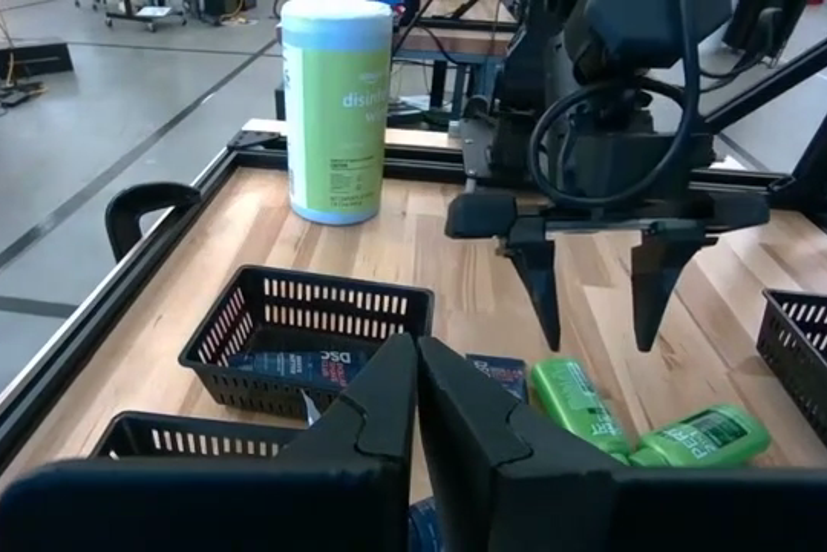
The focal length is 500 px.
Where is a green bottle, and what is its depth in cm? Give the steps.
Position in the image: (719, 437)
Endpoints: (643, 436), (769, 436)
Apparent size = 769 - 643 = 126 px
True size ≈ 8.2 cm
Distance from the camera = focal length * true size / apparent size = 500 * 8.2 / 126 = 32.5 cm
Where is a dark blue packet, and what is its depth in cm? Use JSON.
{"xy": [326, 368], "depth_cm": 36.2}
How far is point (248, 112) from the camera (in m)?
3.371
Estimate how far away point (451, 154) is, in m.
0.691
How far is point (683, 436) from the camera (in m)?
0.311
